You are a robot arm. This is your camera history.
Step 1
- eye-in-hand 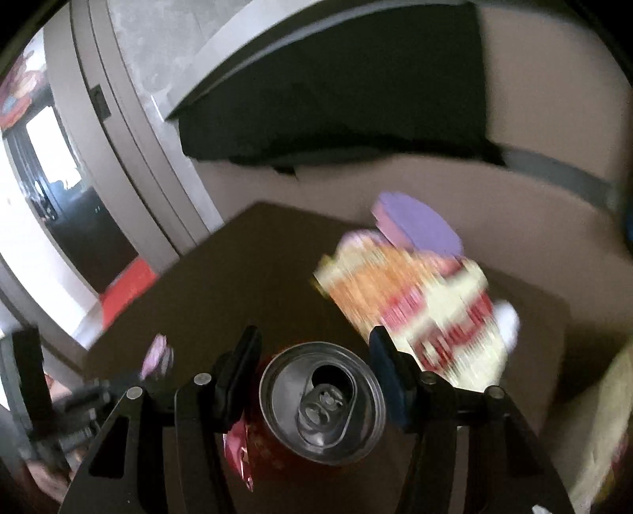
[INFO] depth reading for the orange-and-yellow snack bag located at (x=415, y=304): 0.19 meters
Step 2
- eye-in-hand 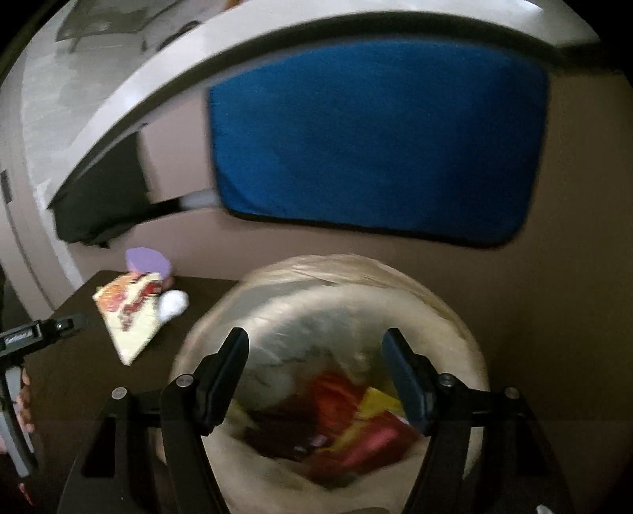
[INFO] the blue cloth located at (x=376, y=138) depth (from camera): 0.20 meters
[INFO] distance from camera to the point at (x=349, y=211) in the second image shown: 0.25 meters
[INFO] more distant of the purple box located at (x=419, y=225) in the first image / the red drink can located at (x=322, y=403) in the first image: the purple box
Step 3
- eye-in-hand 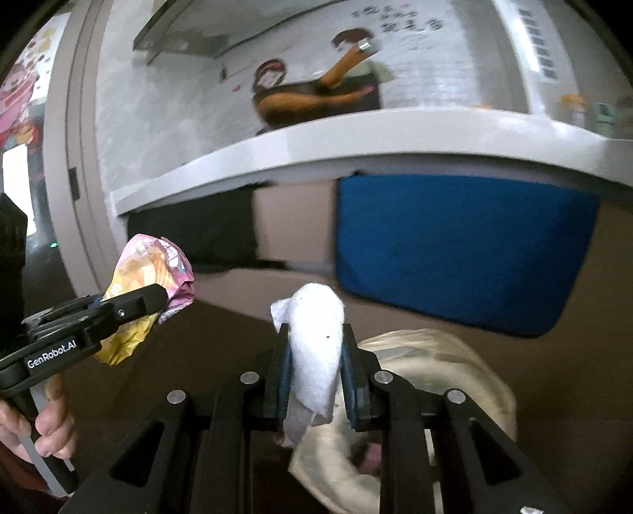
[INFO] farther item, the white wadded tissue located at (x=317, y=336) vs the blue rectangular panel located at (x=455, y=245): the blue rectangular panel
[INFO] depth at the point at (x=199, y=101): 0.95 meters
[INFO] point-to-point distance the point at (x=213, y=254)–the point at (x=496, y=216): 0.49 meters
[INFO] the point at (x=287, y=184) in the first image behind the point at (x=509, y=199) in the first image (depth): 0.24 meters
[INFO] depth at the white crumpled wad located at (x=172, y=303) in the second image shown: 0.30 meters
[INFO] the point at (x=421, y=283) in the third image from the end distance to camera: 0.19 meters
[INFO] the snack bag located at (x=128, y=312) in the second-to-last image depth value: 0.26 meters
